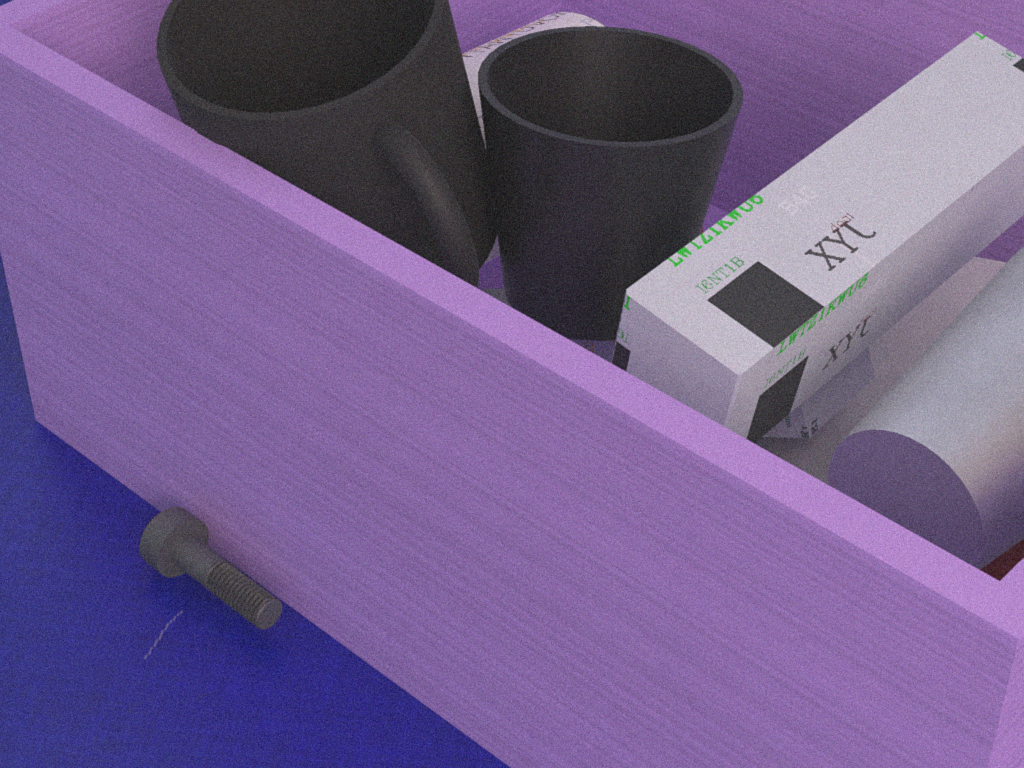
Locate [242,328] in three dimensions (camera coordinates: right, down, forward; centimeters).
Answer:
(-8.3, -1.7, 59.3)

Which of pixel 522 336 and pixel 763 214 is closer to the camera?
pixel 522 336

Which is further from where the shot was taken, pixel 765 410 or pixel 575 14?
pixel 575 14

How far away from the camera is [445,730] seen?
2.035 ft

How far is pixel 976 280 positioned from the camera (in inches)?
27.40

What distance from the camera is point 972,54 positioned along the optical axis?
61.5 centimetres

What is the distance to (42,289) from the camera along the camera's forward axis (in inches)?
26.73

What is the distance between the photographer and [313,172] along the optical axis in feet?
1.878

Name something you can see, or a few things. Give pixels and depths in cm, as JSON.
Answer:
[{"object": "box", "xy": [834, 246], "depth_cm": 54.9}, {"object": "bolt", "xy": [191, 555], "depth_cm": 65.9}]

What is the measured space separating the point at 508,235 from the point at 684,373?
0.103 meters

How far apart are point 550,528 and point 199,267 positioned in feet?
0.481

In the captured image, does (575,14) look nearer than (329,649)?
No

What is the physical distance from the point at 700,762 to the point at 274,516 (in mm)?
180

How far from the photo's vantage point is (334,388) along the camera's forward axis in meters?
0.572

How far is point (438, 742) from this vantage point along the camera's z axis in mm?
616

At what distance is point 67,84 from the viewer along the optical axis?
0.602 m

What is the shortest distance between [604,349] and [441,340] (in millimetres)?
125

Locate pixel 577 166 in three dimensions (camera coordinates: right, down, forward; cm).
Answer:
(1.9, -6.4, 57.1)
